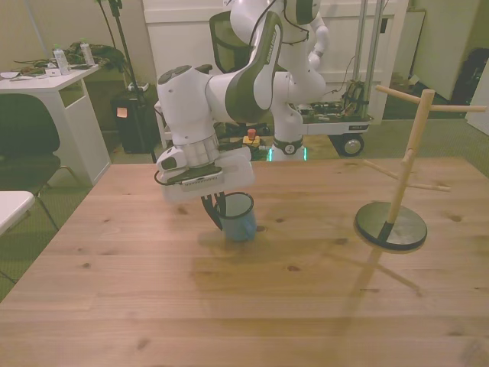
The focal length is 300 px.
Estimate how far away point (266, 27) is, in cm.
60.2
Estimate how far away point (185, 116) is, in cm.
54.7
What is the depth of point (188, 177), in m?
0.629
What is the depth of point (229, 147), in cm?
61.6
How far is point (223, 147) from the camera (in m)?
0.615
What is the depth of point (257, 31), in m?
0.609
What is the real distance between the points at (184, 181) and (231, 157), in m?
0.113
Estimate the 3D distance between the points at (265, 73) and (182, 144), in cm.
20.7
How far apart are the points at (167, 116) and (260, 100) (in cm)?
17.4
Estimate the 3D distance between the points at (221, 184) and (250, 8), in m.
0.377
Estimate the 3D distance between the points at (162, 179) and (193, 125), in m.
0.137
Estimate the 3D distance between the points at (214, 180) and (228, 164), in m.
0.046
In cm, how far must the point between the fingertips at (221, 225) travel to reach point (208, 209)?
5.5
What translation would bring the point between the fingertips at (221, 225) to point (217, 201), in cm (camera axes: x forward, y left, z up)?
-3.8, 0.5, 5.7
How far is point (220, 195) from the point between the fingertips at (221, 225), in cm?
8.4
